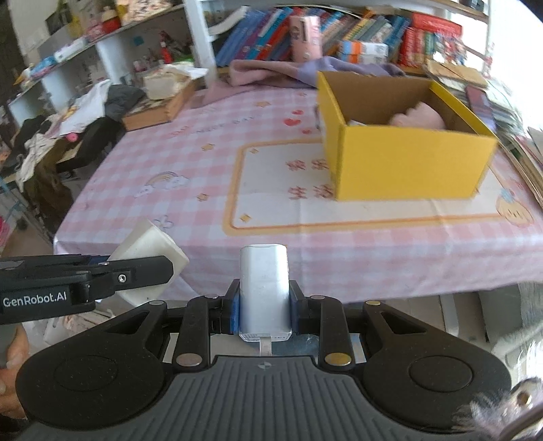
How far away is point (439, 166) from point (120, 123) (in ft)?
2.87

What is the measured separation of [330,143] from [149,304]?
0.32 metres

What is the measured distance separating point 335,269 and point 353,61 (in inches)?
25.58

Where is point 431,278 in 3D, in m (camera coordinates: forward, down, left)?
(0.333, 0.084, -0.269)

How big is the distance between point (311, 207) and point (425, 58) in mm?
826

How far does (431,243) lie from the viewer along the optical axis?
0.27m

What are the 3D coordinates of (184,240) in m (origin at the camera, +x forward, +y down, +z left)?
(0.330, 0.019, 0.104)

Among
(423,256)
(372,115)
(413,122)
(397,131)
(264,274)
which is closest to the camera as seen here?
(264,274)

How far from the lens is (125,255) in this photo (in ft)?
0.48

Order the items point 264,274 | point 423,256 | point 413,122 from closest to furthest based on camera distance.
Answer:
point 264,274 < point 423,256 < point 413,122

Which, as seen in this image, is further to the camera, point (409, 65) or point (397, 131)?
point (409, 65)

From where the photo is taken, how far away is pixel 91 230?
1.227ft

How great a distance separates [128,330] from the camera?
2.81 inches

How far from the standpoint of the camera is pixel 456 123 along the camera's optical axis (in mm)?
304

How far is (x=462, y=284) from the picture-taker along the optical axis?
336mm

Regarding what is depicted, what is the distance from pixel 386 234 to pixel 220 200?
0.769 feet

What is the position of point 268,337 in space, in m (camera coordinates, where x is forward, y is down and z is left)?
(0.109, 0.051, -0.003)

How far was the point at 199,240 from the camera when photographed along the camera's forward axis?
1.071 feet

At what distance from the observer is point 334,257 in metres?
0.30

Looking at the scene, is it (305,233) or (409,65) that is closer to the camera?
(305,233)

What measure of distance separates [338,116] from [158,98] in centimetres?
53.1

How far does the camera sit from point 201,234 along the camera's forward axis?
333 mm

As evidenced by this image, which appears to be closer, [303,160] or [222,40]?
[303,160]
